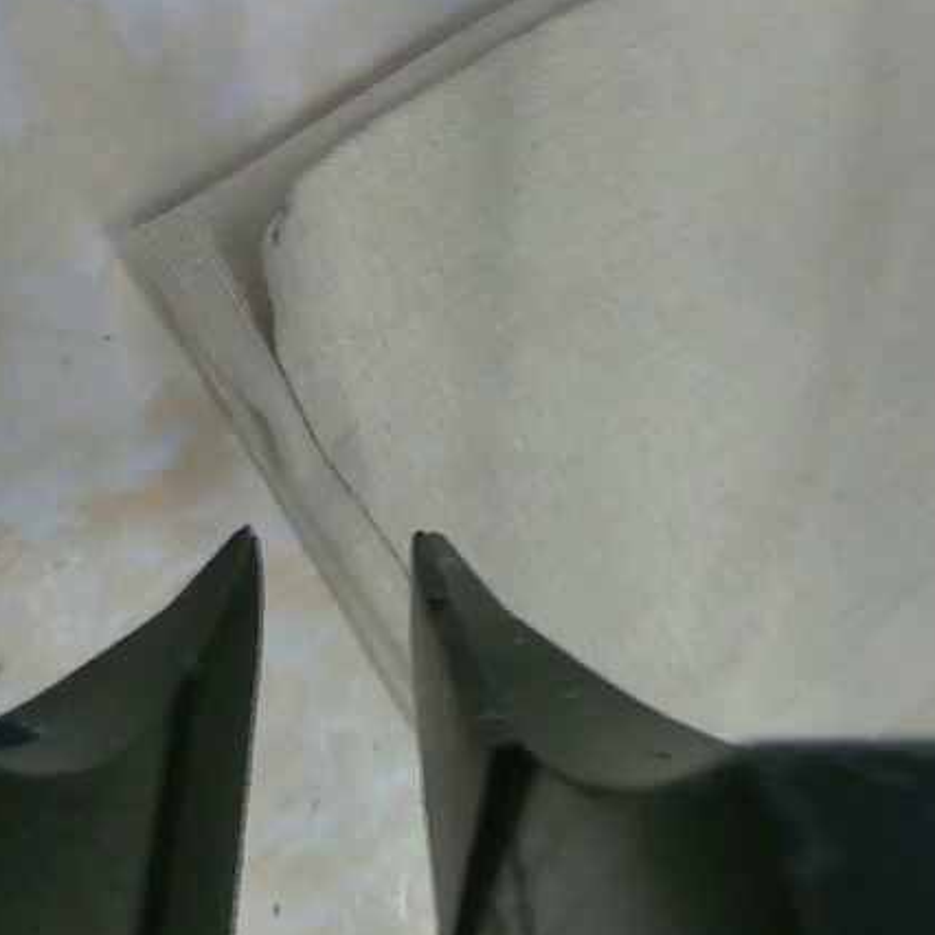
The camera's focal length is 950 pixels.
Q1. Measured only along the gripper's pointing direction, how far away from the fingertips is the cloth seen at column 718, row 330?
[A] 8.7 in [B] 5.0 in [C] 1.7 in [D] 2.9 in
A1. [D] 2.9 in

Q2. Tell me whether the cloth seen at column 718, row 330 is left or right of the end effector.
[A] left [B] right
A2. [B] right

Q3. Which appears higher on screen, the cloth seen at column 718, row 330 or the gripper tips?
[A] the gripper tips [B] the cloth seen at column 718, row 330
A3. [B] the cloth seen at column 718, row 330

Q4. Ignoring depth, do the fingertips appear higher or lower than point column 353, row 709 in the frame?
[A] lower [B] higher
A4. [B] higher

